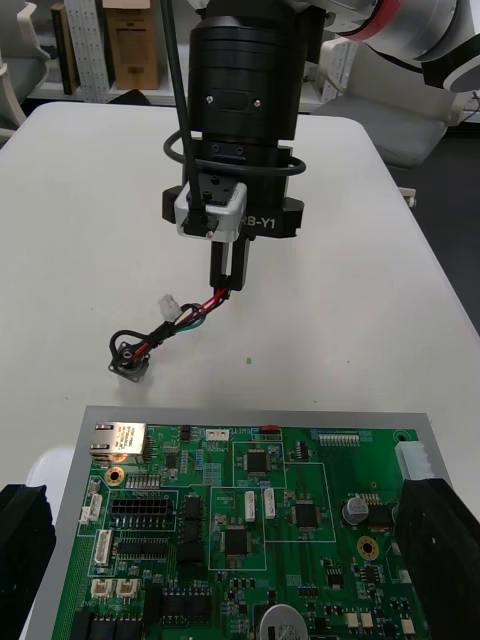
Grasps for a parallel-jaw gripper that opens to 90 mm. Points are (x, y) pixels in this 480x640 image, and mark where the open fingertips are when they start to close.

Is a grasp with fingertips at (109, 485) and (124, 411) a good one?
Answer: Yes

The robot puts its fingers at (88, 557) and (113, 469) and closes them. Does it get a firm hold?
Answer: No

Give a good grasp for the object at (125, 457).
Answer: [[113, 484], [129, 412]]

